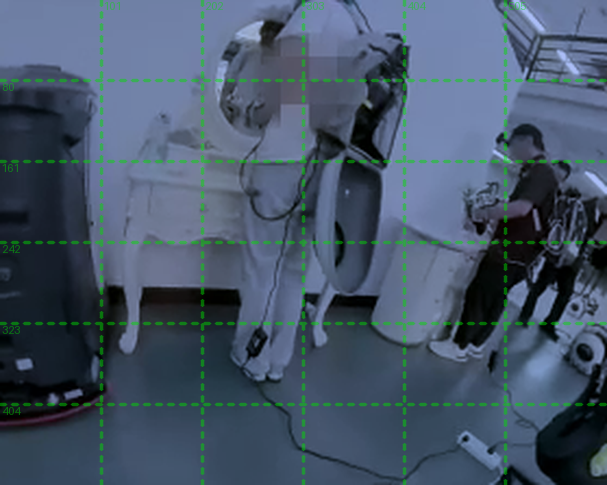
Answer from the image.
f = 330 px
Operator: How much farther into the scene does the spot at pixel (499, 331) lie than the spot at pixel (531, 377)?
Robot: about 0.69 m
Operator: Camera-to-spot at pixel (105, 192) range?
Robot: about 1.59 m
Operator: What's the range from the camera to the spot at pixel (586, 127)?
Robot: about 3.19 m
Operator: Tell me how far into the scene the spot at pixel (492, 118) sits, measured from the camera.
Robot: about 2.24 m
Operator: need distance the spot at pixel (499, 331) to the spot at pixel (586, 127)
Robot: about 2.97 m
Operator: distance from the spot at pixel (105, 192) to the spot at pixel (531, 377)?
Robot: about 2.96 m
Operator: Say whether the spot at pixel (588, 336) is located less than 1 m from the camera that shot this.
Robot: no
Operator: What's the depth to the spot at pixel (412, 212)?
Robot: about 2.22 m
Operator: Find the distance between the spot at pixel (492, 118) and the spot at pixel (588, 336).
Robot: about 2.16 m
